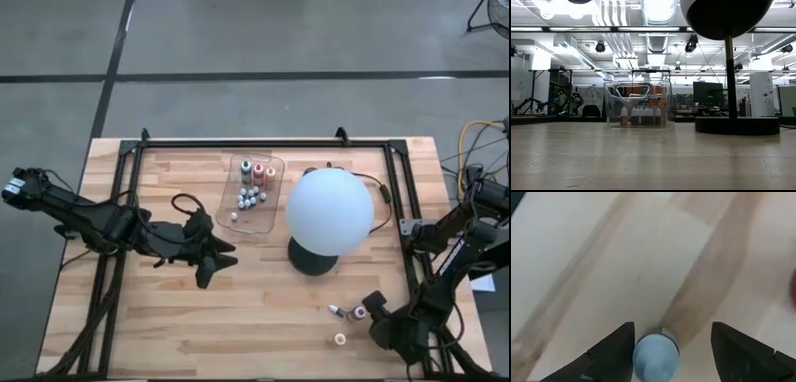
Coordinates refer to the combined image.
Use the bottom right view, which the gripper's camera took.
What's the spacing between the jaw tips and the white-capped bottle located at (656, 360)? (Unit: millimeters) I estimate 32 mm.
